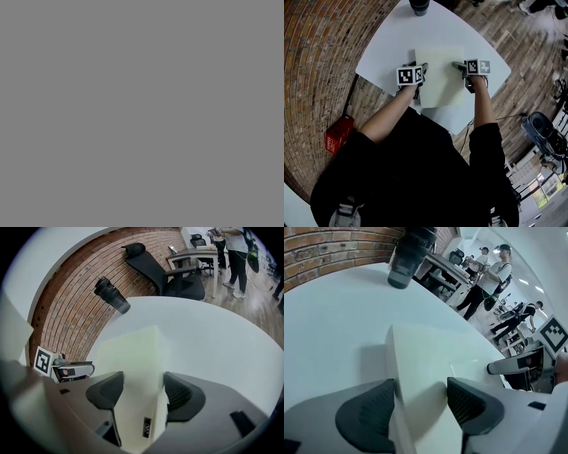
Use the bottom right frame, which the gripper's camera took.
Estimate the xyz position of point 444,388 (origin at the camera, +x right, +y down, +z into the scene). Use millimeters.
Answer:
(21, 53, 104)

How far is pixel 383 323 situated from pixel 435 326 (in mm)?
142

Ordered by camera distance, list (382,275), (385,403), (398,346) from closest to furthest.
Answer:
(385,403)
(398,346)
(382,275)

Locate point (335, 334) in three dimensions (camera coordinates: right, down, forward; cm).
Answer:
(-15.2, -0.8, 13.0)

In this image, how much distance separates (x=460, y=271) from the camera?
1.39 metres

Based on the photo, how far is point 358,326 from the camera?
6.29 inches

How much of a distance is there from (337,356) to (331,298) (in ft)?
0.44

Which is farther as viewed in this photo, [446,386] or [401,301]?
[401,301]

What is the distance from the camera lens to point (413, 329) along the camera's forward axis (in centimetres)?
11.6

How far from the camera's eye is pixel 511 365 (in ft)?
0.50

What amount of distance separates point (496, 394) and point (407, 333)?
99 mm

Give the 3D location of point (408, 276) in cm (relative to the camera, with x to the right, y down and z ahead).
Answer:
(-4.9, -19.0, 25.5)

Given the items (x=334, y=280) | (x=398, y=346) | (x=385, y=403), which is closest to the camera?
(x=385, y=403)

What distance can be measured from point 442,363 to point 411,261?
0.26m

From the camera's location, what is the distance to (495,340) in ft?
9.35

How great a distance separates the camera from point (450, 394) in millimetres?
97

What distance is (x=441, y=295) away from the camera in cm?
235.0

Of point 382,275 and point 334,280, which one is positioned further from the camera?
point 382,275

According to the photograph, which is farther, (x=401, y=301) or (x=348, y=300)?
(x=401, y=301)

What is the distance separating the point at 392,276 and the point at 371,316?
5.97 inches

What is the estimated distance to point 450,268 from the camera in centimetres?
114.7

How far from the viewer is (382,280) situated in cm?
25.9

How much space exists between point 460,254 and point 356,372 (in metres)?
3.07
